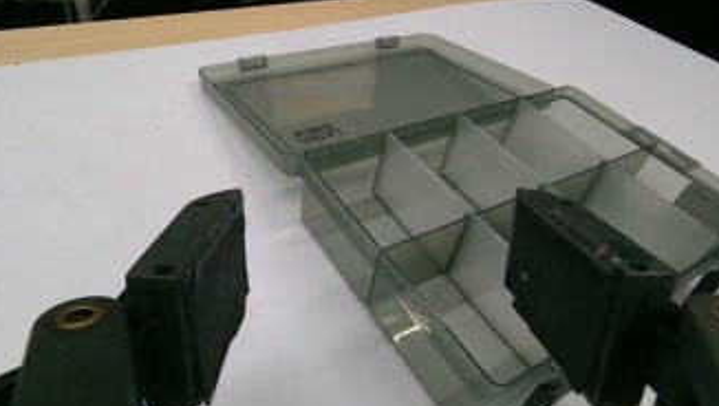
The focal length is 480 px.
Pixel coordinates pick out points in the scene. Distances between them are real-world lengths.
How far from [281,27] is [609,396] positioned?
1.451ft

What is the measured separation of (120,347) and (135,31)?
41.5 cm

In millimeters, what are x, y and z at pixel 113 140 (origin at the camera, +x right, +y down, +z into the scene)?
(-140, -36, 269)

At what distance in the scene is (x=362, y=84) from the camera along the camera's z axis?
0.341m

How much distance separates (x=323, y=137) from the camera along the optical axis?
0.874 feet

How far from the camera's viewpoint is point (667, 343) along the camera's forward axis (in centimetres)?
7.2

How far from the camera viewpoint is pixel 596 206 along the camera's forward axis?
0.849 ft

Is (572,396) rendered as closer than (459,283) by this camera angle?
Yes

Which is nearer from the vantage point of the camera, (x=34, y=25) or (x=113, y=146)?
(x=113, y=146)

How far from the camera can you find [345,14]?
0.504 m

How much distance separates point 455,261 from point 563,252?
0.439ft

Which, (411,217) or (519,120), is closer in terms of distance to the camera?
(411,217)

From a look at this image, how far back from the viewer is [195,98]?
31.3cm

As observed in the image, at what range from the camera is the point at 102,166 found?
9.89 inches

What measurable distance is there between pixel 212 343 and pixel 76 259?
0.517ft

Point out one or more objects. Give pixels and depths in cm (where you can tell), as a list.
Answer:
- short embossed marking (316, 135)
- lid (367, 84): 34.2 cm
- box (499, 250)

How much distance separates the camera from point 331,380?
7.17 inches

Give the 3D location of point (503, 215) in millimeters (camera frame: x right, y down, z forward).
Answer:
(65, 6, 218)
